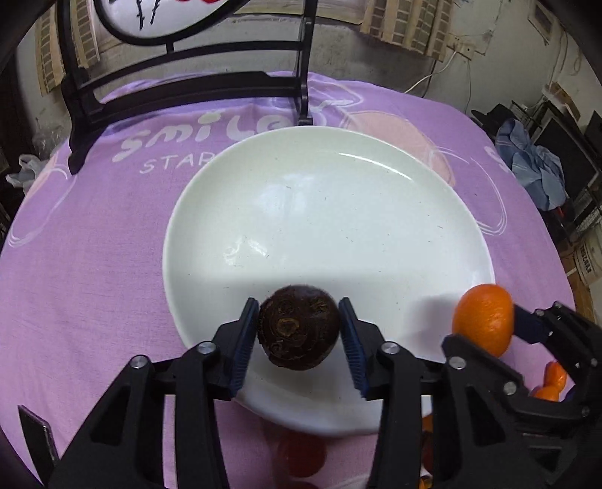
### Width across the wrinkled brown fruit at <300, 321>, please.
The wrinkled brown fruit at <300, 321> measures 4 centimetres across.

### What's the distance to the wrinkled brown fruit at <300, 321> from the camera position?
In this image, the depth of the wrinkled brown fruit at <300, 321> is roughly 10 centimetres.

### What is the depth value of the white plate at <337, 211>?
The depth of the white plate at <337, 211> is 19 centimetres.

